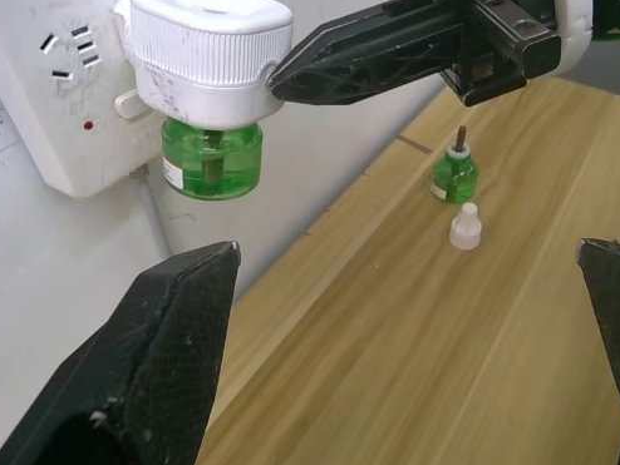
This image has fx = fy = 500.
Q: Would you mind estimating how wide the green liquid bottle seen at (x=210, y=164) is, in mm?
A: It measures about 38 mm.
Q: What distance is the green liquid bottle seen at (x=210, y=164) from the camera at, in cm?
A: 19 cm, roughly.
